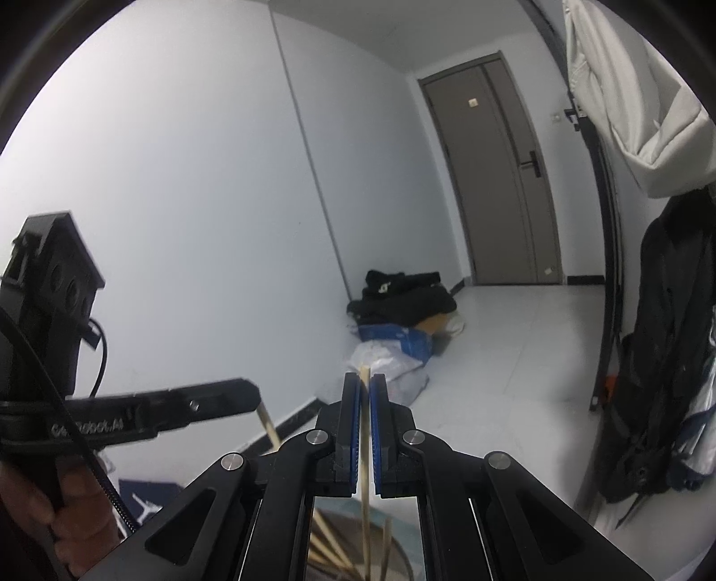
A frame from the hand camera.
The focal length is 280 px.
Which of the two, point 313,244 or point 544,182, is further from the camera? Answer in a sentence. When point 313,244 and point 544,182 are compared by camera distance, the farther is point 544,182.
From where this photo was taken, how far away is point 346,332? Tell me briefly. Point 346,332 is at a depth of 1.40 m.
So how far away from us is point 525,106 in this picture? Tell me briefly. The camera is separated from point 525,106 by 1.44 m.
Looking at this photo, what's the depth of point 581,181? Tell me briefly. The distance from the camera to point 581,181 is 1.44 m.
Compute the depth of point 419,435 in camera coordinates. Answer in a sentence. From the look of it, point 419,435 is 0.08 m from the camera.
Give the depth of point 299,425 relative to the camera. Tell me briefly. The scene depth at point 299,425 is 1.16 m.
Point 313,244 is how far from point 525,106? Tell me briefly. The 3D distance between point 525,106 and point 313,244 comes to 1.99 m.
